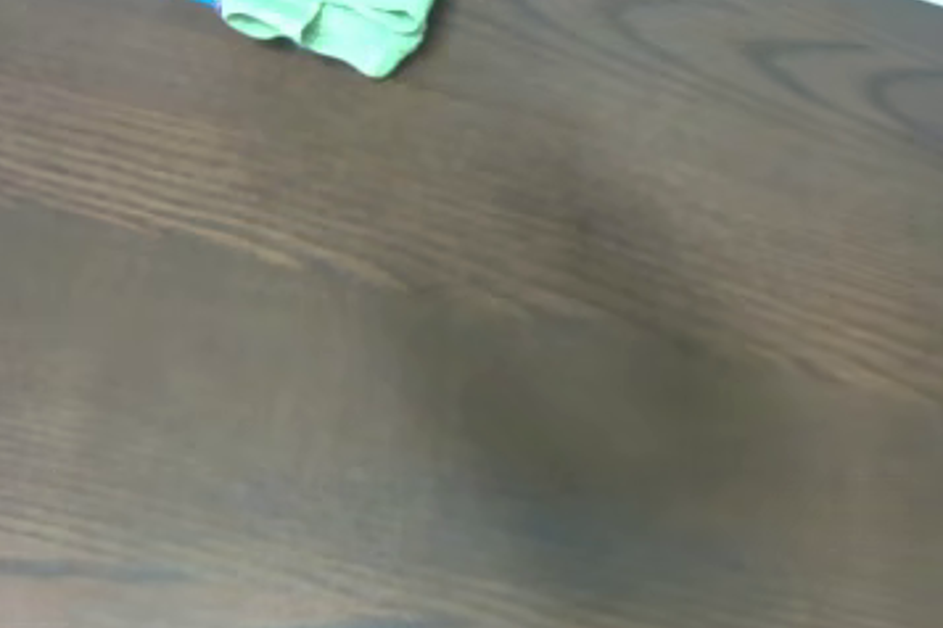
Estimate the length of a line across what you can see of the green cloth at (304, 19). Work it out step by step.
True size ≈ 11.3 cm
Opposite edges: (225, 19), (426, 19)
Size in the image = 426 - 225 = 201 px
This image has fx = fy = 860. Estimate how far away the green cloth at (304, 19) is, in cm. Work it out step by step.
Distance = focal length · true size / size in the image = 860 · 11.3 / 201 = 48.3 cm
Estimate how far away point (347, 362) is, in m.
0.480
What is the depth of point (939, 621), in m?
0.511
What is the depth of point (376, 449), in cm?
46.8
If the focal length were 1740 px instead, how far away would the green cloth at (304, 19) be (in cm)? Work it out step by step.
Distance = focal length · true size / size in the image = 1740 · 11.3 / 201 = 97.8 cm
